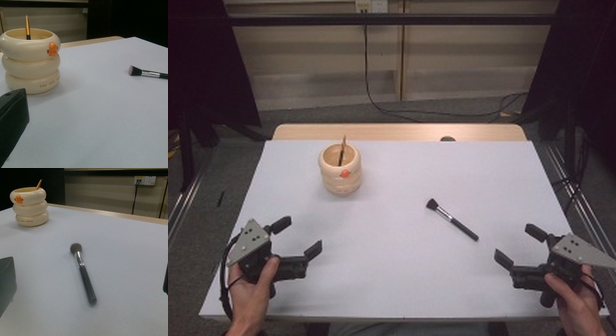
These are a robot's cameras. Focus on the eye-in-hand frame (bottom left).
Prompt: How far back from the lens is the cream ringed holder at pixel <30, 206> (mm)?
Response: ~423 millimetres

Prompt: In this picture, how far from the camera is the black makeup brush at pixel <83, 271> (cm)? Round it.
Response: ~25 centimetres

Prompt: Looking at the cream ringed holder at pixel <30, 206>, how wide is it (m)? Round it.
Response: ~0.10 metres

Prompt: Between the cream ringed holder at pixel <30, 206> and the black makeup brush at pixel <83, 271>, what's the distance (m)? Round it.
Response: ~0.27 metres

